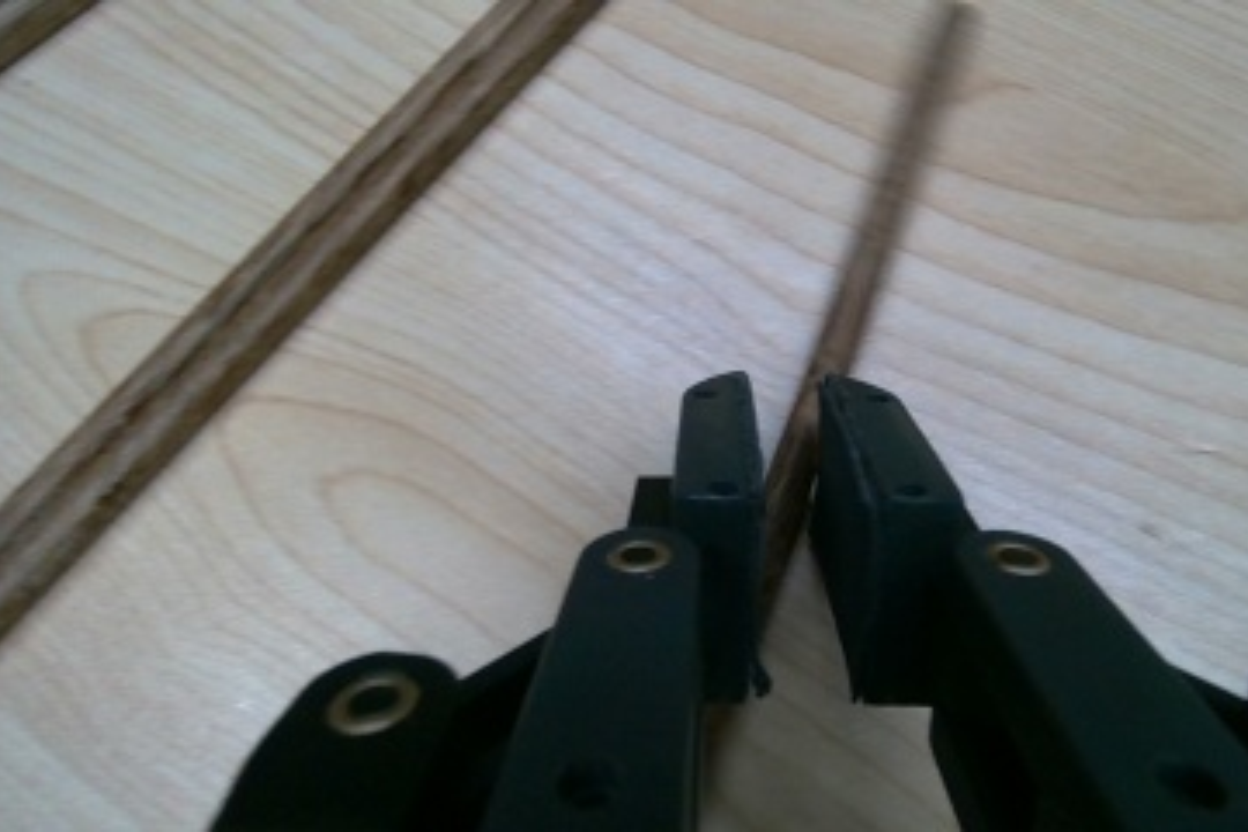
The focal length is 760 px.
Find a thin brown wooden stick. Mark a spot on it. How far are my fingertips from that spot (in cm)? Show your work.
Where the fingertips would meet: at (782, 459), depth ≈ 11.2 cm
Thin brown wooden stick: at (161, 407), depth ≈ 11.6 cm
Forward = object depth - fingertip depth = 11.6 - 11.2 = 0.4 cm
Right of the fingertips ≈ -9.6 cm
Down from the fingertips ≈ -0.8 cm
Straight-line distance = √(forward² + right² + down²) = √(0.4² + (-9.6)² + (-0.8)²) = 9.6 cm
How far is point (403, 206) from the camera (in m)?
0.132
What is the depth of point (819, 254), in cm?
13.0
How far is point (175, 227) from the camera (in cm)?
13.0
